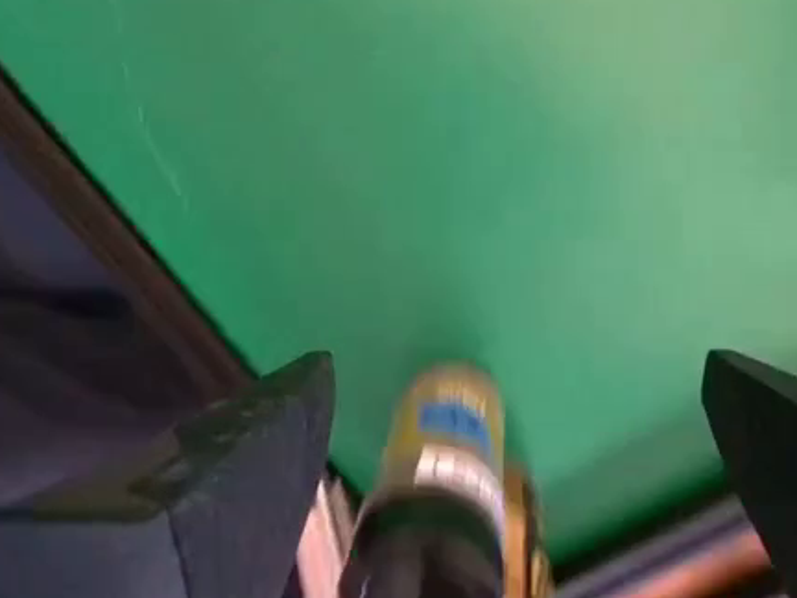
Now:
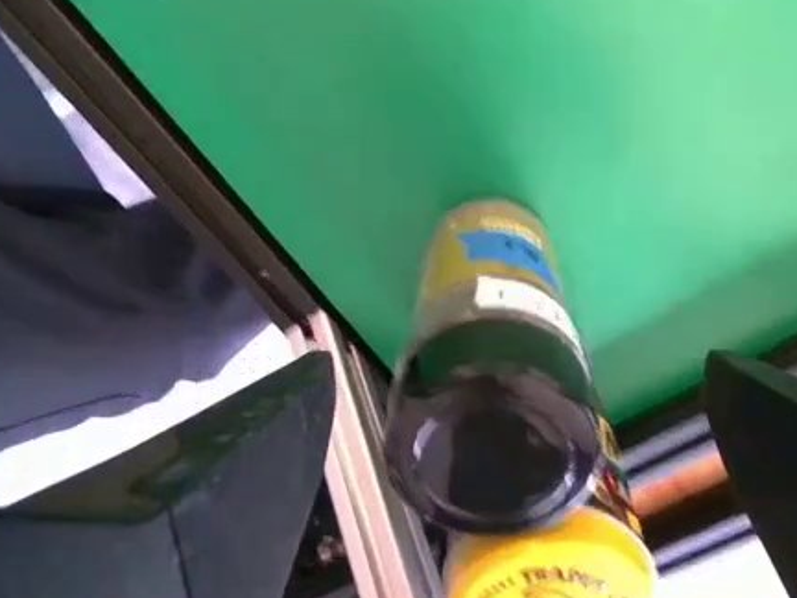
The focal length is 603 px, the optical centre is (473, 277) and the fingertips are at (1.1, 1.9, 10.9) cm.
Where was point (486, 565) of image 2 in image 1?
out of view
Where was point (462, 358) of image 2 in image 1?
[398, 530]
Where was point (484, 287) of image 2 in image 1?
[425, 459]
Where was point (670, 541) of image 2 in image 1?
out of view
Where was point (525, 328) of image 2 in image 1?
[451, 504]
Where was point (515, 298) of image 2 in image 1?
[447, 466]
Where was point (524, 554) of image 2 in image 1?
out of view
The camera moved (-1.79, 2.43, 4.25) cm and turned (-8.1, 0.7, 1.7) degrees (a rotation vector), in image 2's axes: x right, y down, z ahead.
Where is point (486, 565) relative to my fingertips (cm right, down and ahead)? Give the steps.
Same point in image 1: out of view, so can't triangulate
Depth by eye ≈ 13.0 cm
Right of the camera = (x - centre x) × depth / focal length = (486 - 473) × 13.0 / 603 = 0.3 cm
Down from the camera = (y - centre y) × depth / focal length = (565 - 277) × 13.0 / 603 = 6.2 cm
Offset = (right, down, depth) - fingertips = (0.3, 6.2, 13.0) - (1.1, 1.9, 10.9) = (-0.8, 4.3, 2.1) cm
Would closing now pinch that exact spot? no
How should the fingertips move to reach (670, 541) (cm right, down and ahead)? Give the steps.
Same point in image 1: out of view, so can't triangulate
Depth by eye ≈ 23.7 cm
Right of the camera = (x - centre x) × depth / focal length = (670 - 473) × 23.7 / 603 = 7.7 cm
Down from the camera = (y - centre y) × depth / focal length = (541 - 277) × 23.7 / 603 = 10.4 cm
Offset = (right, down, depth) - fingertips = (7.7, 10.4, 23.7) - (1.1, 1.9, 10.9) = (6.6, 8.5, 12.8) cm
Would closing now pinch that exact spot? no
